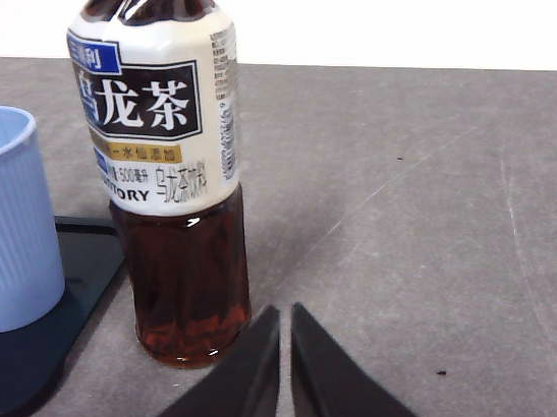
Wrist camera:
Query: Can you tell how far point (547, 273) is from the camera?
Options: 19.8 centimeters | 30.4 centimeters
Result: 30.4 centimeters
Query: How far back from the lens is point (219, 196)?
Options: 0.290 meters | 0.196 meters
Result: 0.196 meters
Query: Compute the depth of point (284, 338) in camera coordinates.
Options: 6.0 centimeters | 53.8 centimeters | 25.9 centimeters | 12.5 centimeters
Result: 25.9 centimeters
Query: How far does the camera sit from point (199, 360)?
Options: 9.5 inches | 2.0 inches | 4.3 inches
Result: 9.5 inches
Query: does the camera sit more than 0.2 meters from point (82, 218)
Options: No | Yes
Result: Yes
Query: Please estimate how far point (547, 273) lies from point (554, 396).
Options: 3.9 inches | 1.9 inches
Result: 3.9 inches
